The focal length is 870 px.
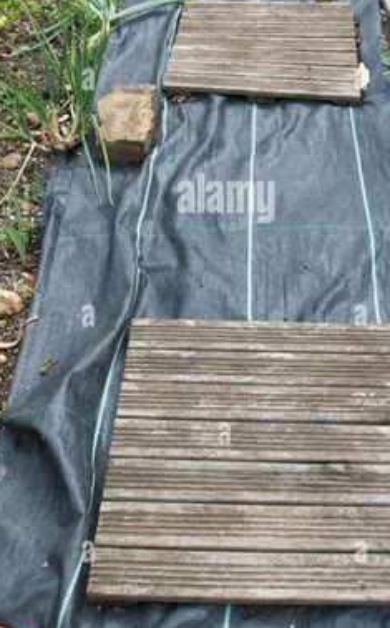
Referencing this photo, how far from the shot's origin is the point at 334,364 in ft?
7.81

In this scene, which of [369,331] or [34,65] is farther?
[34,65]

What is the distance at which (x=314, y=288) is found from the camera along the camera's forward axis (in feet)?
8.55

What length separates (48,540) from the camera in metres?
2.10

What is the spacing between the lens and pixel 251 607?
196cm

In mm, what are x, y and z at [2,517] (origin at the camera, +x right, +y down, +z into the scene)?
(-457, 480, 2134)

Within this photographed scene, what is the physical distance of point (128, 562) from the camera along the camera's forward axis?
79.6 inches

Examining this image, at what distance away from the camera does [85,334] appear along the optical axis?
2523mm

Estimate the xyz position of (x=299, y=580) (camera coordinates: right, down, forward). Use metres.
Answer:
(0.23, 0.58, 1.96)

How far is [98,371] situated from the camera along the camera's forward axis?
2.40 metres

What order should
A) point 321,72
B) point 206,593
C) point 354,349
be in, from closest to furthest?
point 206,593 < point 354,349 < point 321,72

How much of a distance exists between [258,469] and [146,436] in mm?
300

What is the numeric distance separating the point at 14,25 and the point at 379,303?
213 cm

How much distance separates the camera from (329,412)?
2.27 metres

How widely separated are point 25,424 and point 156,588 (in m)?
0.55

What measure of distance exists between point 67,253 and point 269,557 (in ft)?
3.92

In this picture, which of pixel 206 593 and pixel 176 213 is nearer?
pixel 206 593

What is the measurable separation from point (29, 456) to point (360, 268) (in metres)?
1.12

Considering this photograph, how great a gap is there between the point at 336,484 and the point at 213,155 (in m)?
1.39

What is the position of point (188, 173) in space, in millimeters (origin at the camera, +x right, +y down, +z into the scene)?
(-23, -489, 2997)

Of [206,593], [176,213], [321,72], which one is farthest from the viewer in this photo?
[321,72]

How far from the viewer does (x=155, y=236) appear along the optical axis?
2.79 metres

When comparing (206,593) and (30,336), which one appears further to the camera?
(30,336)
